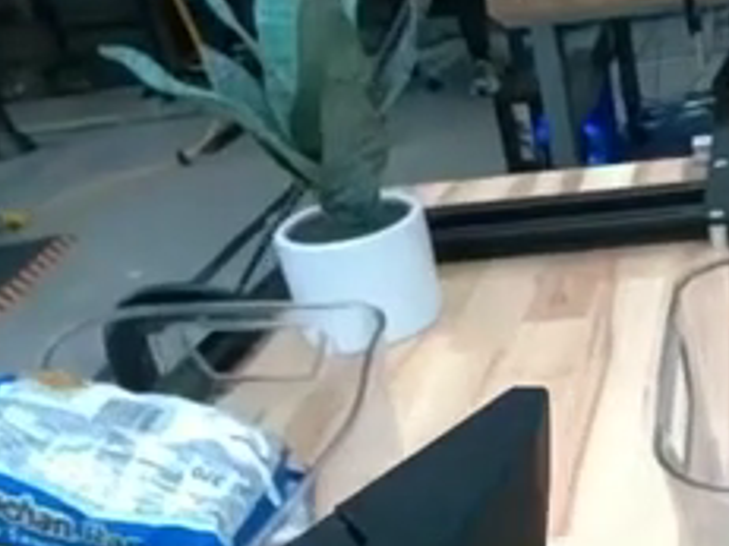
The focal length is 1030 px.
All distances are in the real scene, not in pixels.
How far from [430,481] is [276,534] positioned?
1.149 ft

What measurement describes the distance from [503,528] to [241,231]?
3.51 meters

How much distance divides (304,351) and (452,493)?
2.096 ft

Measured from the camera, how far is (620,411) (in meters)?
0.55

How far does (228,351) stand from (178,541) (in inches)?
13.32

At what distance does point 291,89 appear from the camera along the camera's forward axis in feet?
2.14

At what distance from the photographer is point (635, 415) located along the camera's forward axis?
0.54 metres

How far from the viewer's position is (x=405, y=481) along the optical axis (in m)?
0.08

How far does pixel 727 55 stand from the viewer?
2.197ft

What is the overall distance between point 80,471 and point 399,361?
0.920ft

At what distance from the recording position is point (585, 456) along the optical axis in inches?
20.46

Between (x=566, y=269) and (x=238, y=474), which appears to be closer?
(x=238, y=474)

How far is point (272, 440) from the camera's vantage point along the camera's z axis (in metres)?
0.47

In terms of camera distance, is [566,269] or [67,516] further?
[566,269]

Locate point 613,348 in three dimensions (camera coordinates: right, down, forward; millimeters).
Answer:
(153, 47, 616)

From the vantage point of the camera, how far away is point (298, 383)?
0.68 m

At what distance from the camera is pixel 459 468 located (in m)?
0.09

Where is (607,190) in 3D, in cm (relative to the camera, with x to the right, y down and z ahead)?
(19.9, -6.8, 82.3)

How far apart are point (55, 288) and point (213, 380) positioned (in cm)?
293.2

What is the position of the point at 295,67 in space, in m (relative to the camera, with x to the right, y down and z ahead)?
(-0.039, -0.125, 0.648)
